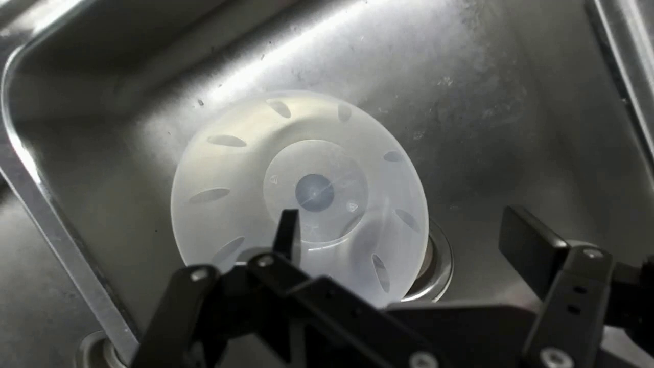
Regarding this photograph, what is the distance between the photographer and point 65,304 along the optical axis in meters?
0.44

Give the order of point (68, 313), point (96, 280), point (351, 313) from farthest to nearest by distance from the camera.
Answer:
point (68, 313) → point (96, 280) → point (351, 313)

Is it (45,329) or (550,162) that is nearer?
(550,162)

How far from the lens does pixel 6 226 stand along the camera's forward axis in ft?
1.38

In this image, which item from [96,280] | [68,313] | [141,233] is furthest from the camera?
[68,313]

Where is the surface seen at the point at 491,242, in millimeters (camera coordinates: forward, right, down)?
(340, 147, 52)

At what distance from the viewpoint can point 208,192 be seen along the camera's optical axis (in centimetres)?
30.0

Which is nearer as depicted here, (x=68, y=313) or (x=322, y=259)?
(x=322, y=259)

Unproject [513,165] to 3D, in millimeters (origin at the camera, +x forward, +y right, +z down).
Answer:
(323, 159, -16)

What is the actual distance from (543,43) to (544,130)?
0.07 m

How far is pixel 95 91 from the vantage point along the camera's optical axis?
0.31 meters

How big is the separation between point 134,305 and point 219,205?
0.10 metres

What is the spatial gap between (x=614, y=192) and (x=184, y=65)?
1.219 ft

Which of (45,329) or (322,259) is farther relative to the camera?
(45,329)

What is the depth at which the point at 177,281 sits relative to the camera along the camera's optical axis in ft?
0.35

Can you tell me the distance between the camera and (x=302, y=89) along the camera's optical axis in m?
0.34

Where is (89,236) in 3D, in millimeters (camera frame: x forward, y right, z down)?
(259, -166, 36)

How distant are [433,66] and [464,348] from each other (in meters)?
0.28

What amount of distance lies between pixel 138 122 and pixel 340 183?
7.67 inches

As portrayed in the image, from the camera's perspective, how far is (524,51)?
29.1 centimetres

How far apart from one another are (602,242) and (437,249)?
0.431 feet

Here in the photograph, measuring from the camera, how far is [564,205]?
319mm

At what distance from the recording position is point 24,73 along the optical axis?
25.0cm
